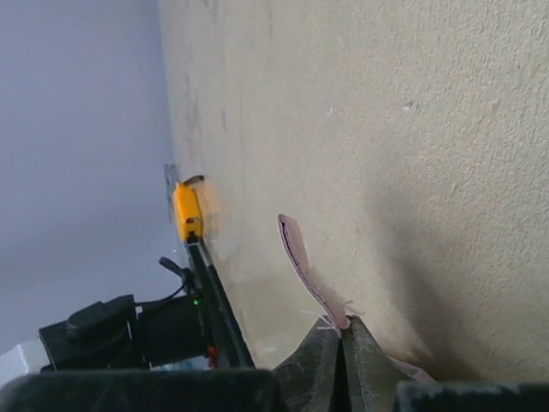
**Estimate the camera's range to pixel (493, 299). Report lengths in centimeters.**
11.0

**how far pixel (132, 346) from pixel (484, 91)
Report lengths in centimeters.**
44.9

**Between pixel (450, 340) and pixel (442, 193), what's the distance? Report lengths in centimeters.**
4.0

